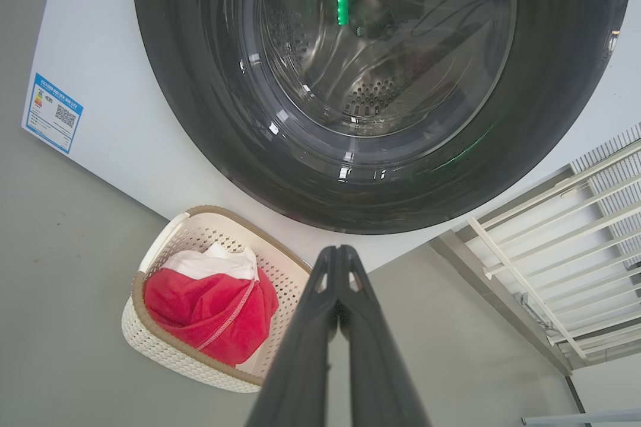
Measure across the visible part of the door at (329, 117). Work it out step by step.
Real span ≈ 46.2 cm
Endpoints: (176, 117), (576, 117)
Apparent span = 576 - 176 = 400 px
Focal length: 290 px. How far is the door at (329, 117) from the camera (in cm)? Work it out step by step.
Distance = focal length * real span / apparent span = 290 * 46.2 / 400 = 33.5 cm
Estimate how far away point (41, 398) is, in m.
0.297
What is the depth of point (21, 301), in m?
0.327
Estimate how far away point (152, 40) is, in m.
0.297
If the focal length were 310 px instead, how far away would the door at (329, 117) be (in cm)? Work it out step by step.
Distance = focal length * real span / apparent span = 310 * 46.2 / 400 = 35.8 cm
